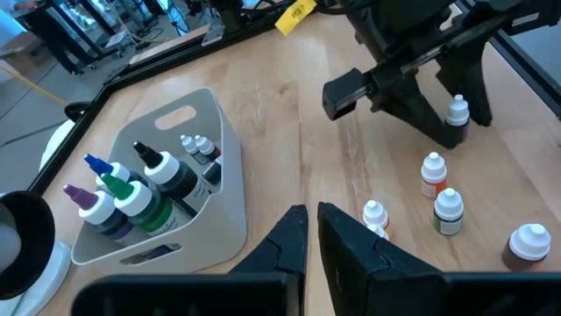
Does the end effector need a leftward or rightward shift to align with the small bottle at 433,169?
right

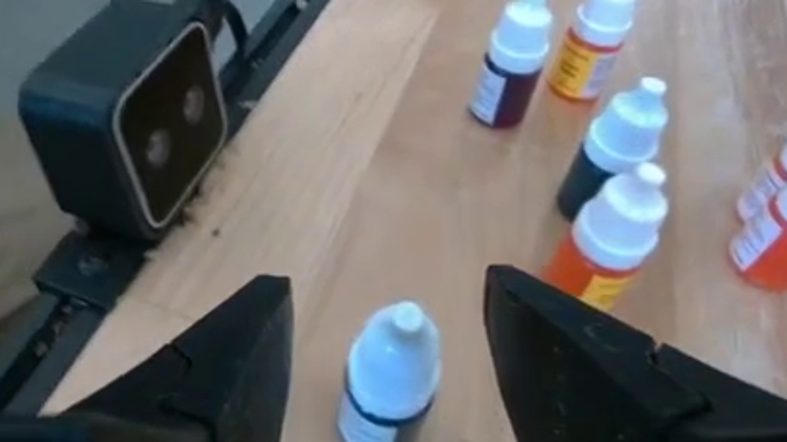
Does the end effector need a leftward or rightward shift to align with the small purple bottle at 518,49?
right

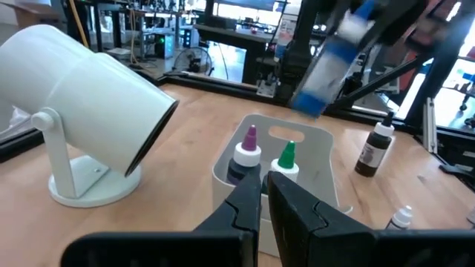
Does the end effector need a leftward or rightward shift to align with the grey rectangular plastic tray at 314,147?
right

